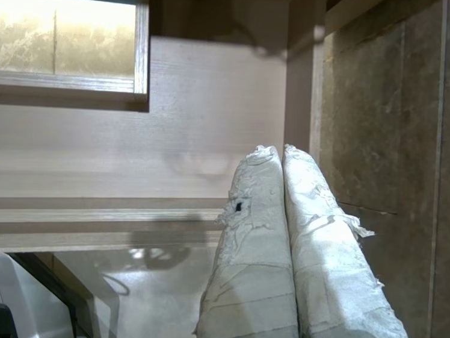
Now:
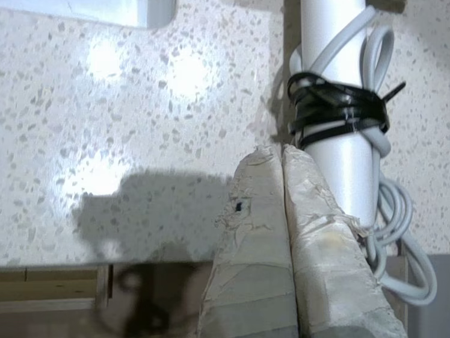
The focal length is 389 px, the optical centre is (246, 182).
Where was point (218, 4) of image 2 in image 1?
out of view
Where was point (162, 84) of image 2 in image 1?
out of view
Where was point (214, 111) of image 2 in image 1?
out of view
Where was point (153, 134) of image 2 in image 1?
out of view
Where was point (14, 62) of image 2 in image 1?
out of view
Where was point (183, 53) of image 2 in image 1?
out of view
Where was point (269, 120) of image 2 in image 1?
out of view
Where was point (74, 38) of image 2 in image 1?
out of view
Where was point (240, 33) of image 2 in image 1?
out of view
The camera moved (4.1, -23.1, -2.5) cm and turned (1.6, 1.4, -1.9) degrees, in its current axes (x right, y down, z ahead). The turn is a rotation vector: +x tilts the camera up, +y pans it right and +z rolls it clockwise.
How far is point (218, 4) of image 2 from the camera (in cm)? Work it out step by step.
Same point in image 1: out of view, so can't triangulate
Depth by eye: about 22.3 cm
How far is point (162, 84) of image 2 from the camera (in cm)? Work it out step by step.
Same point in image 1: out of view, so can't triangulate
Depth by eye: about 21.0 cm
